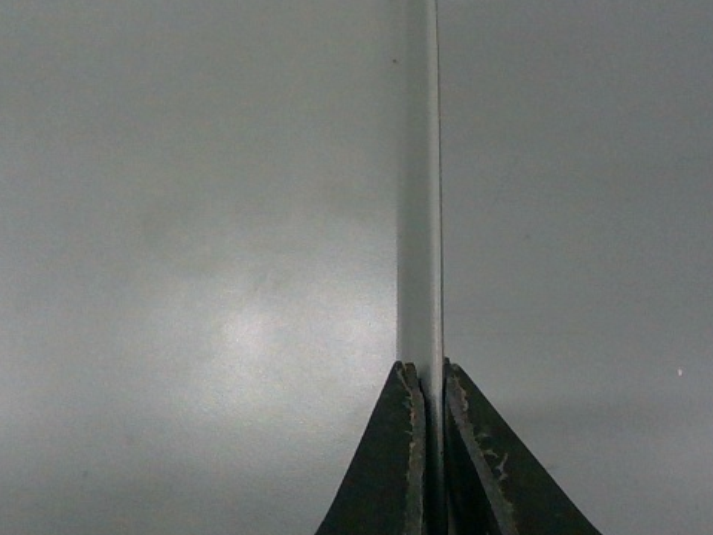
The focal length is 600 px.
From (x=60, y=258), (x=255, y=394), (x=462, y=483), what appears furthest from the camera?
(x=60, y=258)

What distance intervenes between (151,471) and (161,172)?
0.214 feet

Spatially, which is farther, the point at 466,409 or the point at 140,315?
the point at 140,315

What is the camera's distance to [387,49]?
0.133 metres

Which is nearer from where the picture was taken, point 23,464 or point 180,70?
point 23,464

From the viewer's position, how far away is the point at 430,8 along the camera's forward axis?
0.397 ft

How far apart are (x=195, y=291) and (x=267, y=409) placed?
30 millimetres

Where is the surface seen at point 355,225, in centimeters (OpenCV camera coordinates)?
(0.0, -0.8, 12.0)

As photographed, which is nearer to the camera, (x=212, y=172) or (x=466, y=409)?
(x=466, y=409)

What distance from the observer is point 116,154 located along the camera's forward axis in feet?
0.465

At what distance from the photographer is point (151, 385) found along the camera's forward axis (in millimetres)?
119

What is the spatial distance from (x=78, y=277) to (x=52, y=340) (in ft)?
0.047

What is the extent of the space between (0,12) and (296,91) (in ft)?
0.337

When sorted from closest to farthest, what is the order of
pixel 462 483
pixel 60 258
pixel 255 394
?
pixel 462 483, pixel 255 394, pixel 60 258

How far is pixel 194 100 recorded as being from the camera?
141 millimetres

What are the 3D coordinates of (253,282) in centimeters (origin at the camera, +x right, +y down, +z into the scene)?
(-2.1, 0.3, 12.2)

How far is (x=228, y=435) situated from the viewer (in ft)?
0.366

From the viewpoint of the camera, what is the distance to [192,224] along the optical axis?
13.0cm

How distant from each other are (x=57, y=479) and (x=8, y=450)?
1.4 centimetres

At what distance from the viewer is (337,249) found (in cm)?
11.9

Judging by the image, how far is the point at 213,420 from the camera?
11.3cm

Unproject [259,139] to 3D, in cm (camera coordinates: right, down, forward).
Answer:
(-2.2, -2.9, 13.3)
